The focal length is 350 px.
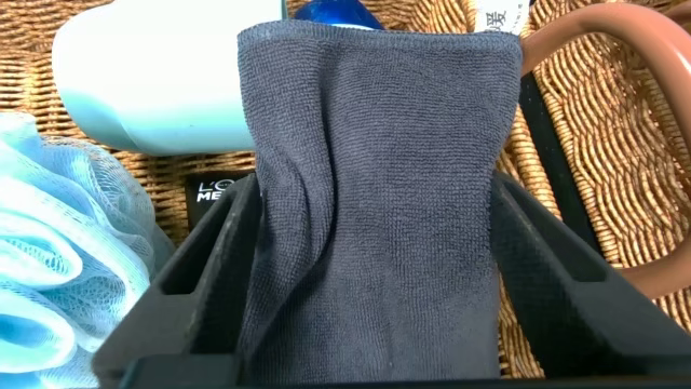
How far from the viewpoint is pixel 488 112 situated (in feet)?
0.372

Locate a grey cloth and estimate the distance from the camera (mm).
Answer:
(371,185), 116 mm

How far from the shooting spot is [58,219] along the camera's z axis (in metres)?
0.106

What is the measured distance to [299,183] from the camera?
0.116 meters

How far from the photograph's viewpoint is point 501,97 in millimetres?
113

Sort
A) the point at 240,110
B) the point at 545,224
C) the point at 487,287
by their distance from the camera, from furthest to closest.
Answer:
the point at 240,110 → the point at 487,287 → the point at 545,224

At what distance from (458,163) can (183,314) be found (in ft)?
0.297

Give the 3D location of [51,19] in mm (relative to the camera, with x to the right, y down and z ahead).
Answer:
(-171, -103, 206)

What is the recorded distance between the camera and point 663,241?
0.179 metres

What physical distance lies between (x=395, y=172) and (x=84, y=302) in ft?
0.365

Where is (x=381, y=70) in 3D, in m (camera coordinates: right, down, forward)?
(0.013, -0.038, 0.110)

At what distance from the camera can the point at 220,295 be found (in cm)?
8.7

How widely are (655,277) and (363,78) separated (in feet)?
0.365

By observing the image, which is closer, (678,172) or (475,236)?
(475,236)

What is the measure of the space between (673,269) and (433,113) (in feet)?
0.281

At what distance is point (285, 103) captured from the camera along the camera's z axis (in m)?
0.109

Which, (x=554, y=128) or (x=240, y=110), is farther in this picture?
(x=554, y=128)

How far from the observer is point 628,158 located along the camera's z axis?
0.193 metres
